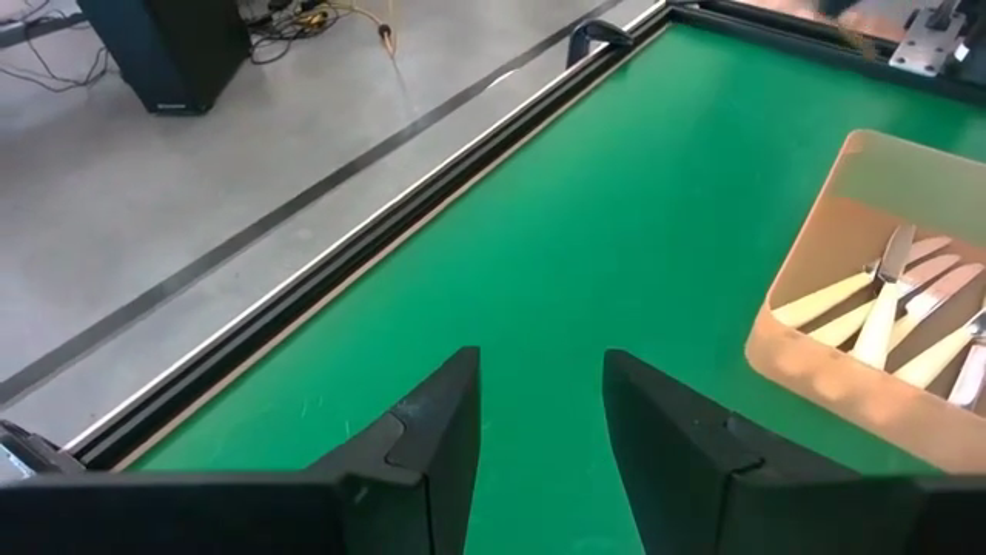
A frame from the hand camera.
Operator: tool tip to the cream-handled knife at pixel (843, 326), distance please
A rough figure will do.
Robot: 0.36 meters.
Operator: If I'm the end effector, what's the offset to the cream handle at pixel (922, 369) from my fingertips? A rough figure will do.
Robot: Right 0.28 meters, then down 0.12 meters, then forward 0.21 meters.
